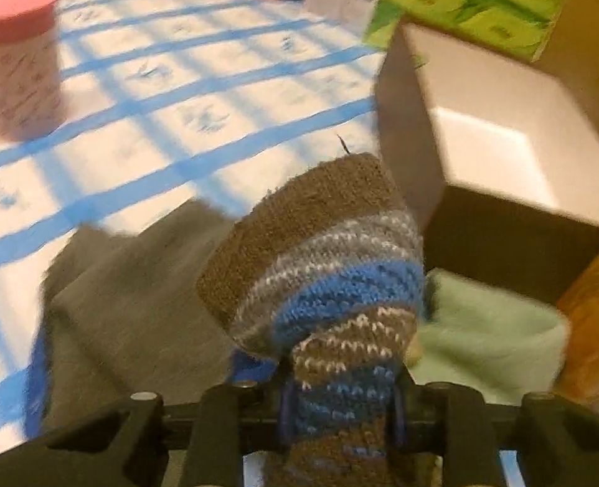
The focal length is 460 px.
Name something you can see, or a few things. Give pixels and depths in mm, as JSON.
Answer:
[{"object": "pink canister", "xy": [18, 56], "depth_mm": 337}, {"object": "light green towel", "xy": [487, 350], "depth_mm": 289}, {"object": "grey towel", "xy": [132, 306], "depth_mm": 282}, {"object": "blue-checked bedspread", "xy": [170, 62], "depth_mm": 543}, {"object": "dark open box", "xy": [487, 138], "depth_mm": 591}]

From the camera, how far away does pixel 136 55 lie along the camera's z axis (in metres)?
0.543

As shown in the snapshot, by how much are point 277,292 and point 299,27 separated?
69.1 centimetres

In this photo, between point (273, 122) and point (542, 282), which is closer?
point (542, 282)

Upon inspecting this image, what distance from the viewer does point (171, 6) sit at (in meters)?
0.679

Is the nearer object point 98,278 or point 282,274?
point 282,274

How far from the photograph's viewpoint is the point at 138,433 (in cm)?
8.0

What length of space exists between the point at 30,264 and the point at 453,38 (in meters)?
0.533

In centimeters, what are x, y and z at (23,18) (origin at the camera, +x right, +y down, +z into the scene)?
(-24.3, -19.3, 31.6)

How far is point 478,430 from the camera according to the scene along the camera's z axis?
7.8cm

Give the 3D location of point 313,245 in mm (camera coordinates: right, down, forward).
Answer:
(4, 1, 120)

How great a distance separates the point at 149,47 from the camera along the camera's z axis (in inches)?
22.18

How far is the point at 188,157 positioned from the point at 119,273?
0.167 meters

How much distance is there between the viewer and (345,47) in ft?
2.250

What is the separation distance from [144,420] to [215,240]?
0.258m

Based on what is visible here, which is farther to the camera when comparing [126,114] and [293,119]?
[293,119]

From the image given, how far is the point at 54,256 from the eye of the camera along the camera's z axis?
32.1 cm

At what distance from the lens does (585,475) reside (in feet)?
0.183
